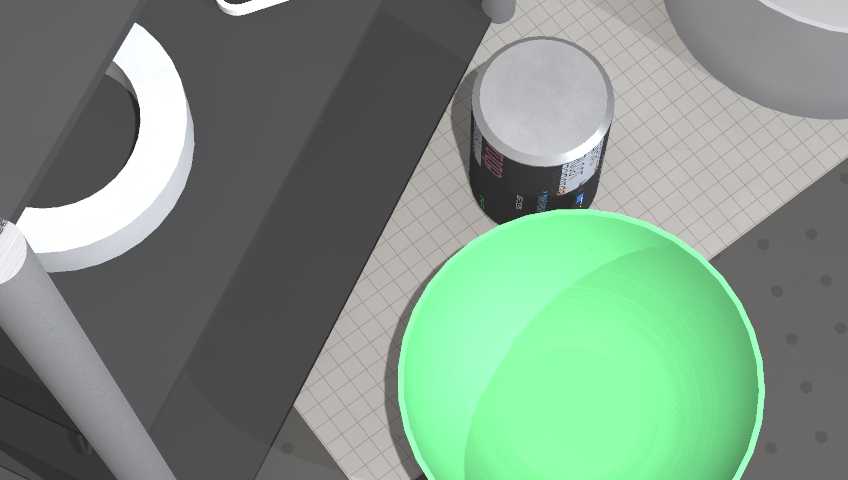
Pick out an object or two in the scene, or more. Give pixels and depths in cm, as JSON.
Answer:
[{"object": "bowl", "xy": [580, 358], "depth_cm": 100.8}]

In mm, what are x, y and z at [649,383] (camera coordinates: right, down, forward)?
(123, 78, 1001)

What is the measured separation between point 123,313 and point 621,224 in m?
0.31

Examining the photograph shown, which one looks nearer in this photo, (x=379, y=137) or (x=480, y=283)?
(x=480, y=283)

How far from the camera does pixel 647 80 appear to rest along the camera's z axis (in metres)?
1.07

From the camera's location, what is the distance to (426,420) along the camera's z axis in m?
0.96

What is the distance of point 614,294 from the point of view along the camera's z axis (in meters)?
1.00

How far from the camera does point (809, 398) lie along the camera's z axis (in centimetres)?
100.5

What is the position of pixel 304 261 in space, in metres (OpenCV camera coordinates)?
(-0.067, 0.012, 1.027)

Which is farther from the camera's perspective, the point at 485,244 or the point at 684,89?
the point at 684,89

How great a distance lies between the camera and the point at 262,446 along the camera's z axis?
39.02 inches

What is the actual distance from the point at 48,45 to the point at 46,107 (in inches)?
0.77

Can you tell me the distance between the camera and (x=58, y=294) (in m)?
0.55

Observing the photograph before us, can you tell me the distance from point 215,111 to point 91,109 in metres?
0.05

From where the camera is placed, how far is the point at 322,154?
1.05 meters

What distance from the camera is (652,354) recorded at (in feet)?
3.29

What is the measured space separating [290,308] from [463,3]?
0.21 m
